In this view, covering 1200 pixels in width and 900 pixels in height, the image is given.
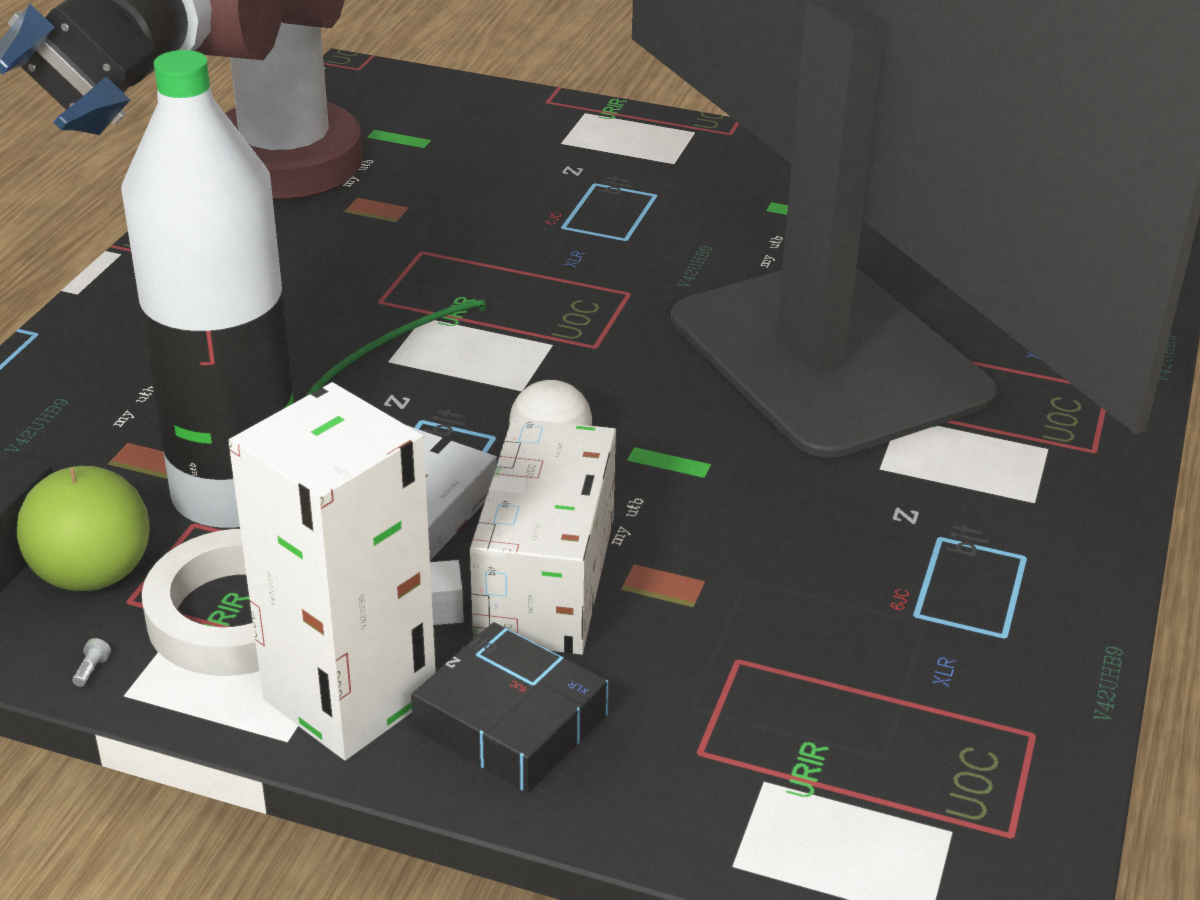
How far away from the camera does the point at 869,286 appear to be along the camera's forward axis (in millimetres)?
1427

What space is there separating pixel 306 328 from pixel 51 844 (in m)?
0.794

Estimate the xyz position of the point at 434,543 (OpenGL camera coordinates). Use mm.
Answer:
(-107, -60, -1166)

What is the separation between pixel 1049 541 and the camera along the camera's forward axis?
3.921ft

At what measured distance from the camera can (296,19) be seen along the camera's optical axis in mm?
1463

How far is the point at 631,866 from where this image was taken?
971 mm

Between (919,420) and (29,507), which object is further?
(919,420)

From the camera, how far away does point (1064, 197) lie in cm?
106.6

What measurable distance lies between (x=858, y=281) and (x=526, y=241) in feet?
0.902

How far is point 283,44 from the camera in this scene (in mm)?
1483

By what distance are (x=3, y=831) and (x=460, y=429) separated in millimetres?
913

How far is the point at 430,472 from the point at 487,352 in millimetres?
190

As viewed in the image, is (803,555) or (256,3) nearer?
(803,555)

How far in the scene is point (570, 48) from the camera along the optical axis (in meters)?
3.465

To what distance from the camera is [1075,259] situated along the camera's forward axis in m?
1.073

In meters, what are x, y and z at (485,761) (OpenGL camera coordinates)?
(-0.065, -0.176, -1.020)

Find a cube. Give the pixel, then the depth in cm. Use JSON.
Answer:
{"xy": [446, 592], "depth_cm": 110.5}

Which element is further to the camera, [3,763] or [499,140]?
[3,763]
